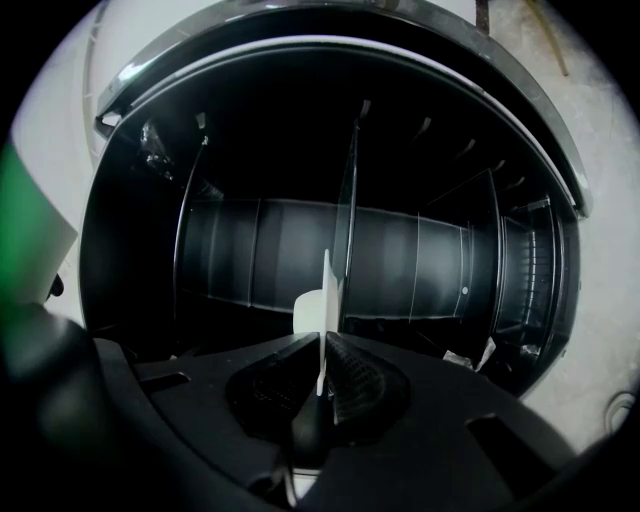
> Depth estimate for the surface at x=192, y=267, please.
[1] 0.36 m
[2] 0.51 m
[1] 0.36 m
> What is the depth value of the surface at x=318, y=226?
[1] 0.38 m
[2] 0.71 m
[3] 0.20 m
[1] 0.38 m
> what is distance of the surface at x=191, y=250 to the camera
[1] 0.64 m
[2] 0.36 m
[2] 0.36 m
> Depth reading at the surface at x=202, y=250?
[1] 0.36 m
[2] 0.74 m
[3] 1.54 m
[1] 0.36 m
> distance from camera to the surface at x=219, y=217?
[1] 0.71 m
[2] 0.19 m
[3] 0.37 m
[3] 0.37 m
